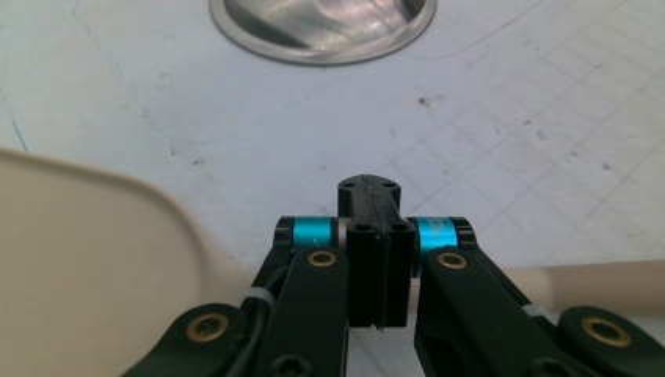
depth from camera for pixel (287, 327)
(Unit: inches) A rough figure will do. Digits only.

2

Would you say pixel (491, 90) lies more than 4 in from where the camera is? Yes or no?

Yes.

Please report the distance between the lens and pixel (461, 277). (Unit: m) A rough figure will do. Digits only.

0.06

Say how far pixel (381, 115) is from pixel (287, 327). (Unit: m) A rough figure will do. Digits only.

0.14

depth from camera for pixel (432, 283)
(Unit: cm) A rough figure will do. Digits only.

6

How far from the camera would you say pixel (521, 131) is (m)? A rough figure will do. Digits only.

0.17

